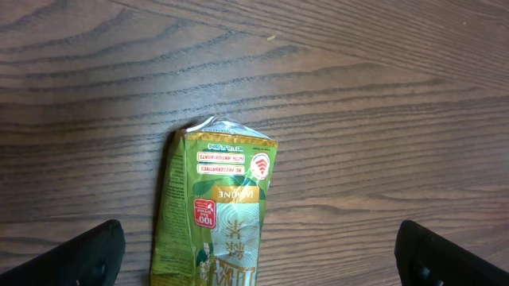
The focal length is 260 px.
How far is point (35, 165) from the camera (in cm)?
13.5
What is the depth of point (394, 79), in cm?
24.8
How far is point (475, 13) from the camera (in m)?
0.300
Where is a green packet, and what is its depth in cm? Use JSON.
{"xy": [221, 158], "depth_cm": 13.1}
